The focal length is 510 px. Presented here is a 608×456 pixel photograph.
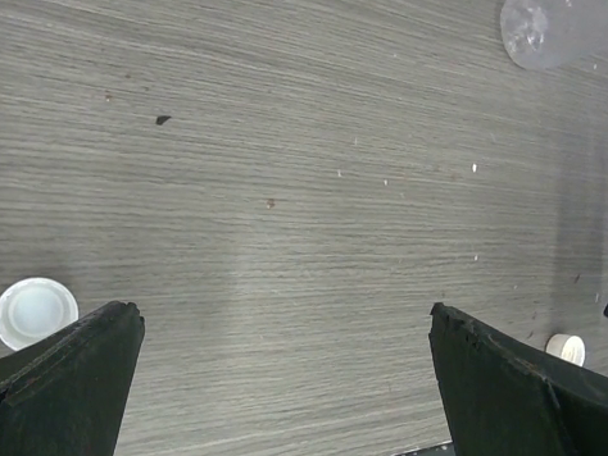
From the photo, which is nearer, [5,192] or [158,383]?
[5,192]

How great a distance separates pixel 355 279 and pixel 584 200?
24.1cm

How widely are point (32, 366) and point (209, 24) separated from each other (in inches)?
8.03

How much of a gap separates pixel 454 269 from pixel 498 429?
0.812ft

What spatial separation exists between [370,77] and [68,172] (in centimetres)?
17.8

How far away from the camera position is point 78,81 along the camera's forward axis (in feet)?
0.725

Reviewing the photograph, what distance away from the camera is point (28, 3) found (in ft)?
0.694

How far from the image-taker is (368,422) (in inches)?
11.86

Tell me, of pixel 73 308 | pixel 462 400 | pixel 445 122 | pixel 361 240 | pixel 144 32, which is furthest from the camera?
pixel 445 122

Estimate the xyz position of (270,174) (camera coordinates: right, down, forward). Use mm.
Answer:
(-18, -28, 269)

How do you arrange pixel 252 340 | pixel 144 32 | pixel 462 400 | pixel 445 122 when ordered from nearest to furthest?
pixel 462 400
pixel 144 32
pixel 252 340
pixel 445 122

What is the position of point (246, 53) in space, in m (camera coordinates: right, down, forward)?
(-0.029, -0.090, 0.263)

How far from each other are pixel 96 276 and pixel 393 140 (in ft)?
0.619

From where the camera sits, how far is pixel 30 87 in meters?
0.211

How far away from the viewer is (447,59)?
1.106 feet

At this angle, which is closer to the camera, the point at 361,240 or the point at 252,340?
the point at 252,340

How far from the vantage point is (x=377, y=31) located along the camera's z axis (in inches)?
12.12

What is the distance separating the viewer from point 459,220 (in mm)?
343

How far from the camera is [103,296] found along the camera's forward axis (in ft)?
0.736

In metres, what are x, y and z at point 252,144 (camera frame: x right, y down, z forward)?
(-0.027, -0.043, 0.264)

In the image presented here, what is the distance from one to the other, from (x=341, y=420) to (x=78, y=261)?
0.566ft

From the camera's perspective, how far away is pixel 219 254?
254 millimetres

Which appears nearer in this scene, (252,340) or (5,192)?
(5,192)
